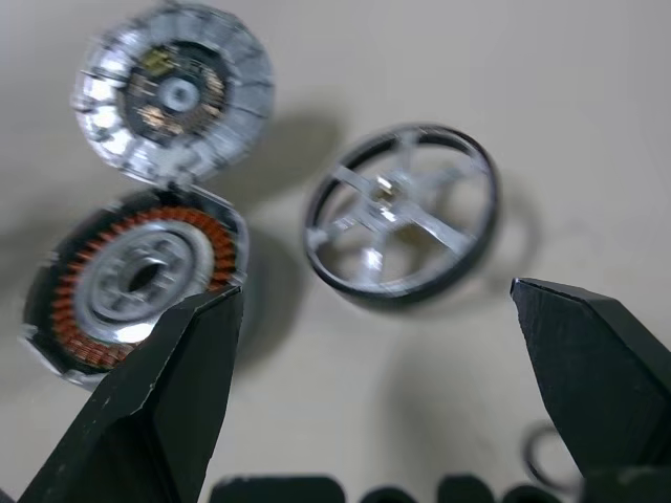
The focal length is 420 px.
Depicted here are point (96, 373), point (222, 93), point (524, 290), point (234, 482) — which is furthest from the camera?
point (222, 93)

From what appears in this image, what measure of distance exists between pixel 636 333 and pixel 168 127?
201 mm

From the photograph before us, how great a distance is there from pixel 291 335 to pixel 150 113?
130 mm

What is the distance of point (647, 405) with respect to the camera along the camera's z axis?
6.3cm

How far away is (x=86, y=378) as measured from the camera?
0.504 feet

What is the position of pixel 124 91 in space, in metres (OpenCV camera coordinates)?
(-0.103, -0.081, 0.202)

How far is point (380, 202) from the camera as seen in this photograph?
0.181m

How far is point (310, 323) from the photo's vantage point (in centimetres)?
18.2

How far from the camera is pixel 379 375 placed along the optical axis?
0.161 m

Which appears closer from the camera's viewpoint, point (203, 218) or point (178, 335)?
point (178, 335)

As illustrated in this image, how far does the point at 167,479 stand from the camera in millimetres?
62

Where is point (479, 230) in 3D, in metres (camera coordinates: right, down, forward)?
(0.057, -0.010, 0.158)

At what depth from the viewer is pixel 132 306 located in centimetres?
16.6

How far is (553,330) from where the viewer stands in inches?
3.36

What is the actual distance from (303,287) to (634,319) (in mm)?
138

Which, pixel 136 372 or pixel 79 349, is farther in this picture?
pixel 79 349

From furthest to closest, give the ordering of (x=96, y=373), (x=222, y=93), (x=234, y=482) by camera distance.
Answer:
(x=222, y=93) > (x=96, y=373) > (x=234, y=482)

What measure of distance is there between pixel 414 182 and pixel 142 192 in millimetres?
129

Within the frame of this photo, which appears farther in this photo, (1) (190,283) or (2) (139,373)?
(1) (190,283)

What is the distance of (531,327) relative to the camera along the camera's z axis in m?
0.095

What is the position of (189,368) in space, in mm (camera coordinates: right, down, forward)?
(-24, 19, 69)

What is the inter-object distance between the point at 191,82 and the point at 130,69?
0.030 m

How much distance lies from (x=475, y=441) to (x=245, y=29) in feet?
0.704
